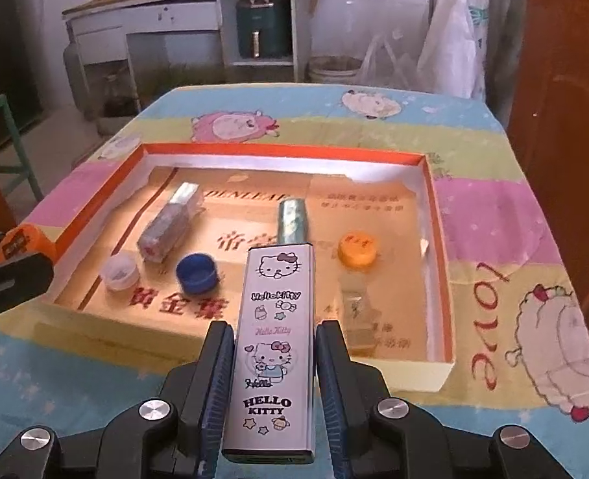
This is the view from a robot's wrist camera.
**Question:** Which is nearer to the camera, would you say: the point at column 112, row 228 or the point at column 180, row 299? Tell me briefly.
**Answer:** I'd say the point at column 180, row 299.

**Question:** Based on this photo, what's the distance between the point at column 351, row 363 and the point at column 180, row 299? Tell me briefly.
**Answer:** They're about 20.8cm apart.

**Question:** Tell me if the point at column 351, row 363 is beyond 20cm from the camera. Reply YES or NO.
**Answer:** NO

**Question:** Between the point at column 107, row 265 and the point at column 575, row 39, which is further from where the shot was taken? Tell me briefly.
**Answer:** The point at column 575, row 39 is the more distant one.

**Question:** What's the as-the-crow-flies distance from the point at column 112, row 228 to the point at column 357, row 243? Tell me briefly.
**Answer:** I'd say 21.9cm.

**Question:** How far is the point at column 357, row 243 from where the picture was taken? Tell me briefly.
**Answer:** The depth is 29.8cm.

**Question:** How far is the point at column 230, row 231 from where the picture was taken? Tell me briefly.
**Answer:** It's about 33.0cm away.

